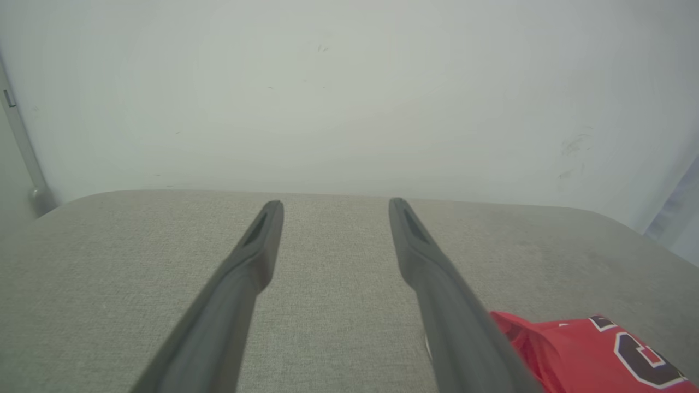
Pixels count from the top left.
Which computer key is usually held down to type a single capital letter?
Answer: The Shift key.
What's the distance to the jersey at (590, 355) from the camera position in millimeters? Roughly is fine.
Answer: 211 mm
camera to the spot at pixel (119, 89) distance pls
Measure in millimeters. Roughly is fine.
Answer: 551 mm
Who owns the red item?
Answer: The photo can't show that.
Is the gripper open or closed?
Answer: It is open.
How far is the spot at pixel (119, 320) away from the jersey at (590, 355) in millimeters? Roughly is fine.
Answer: 403 mm
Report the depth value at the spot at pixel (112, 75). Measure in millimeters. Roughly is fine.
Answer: 536 mm
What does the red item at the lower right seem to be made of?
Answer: It seems to be made of fabric.
